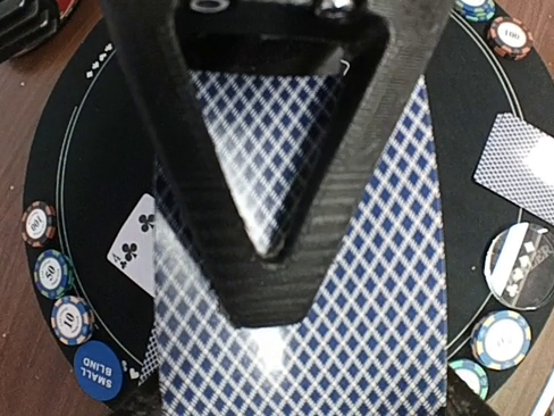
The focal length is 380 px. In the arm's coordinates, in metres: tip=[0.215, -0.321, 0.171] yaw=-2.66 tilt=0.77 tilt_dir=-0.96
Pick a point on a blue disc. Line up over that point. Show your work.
Blue disc: at (98, 366)
Spot straight below the gripper: (304, 371)
Offset right in the picture ≈ -0.179 m
Offset up in the picture ≈ -0.042 m
Picture right, in the arm's axes = (cos(yaw), sin(yaw)) = (cos(-2.66), sin(-2.66)) = (-0.886, -0.463)
Picture up, in the arm's axes = (-sin(yaw), cos(yaw)) = (0.463, -0.886)
Move = offset right × picture right + offset up × picture up = -0.179 × (-0.886, -0.463) + (-0.042) × (0.463, -0.886) = (0.139, 0.120) m
Target = tip + move = (0.215, -0.321) + (0.139, 0.120) = (0.354, -0.201) m
Length of the move = √(0.139² + 0.120²) = 0.184 m
Lined up before the move (within 0.02 m)? 0.184 ≥ 0.02, so no
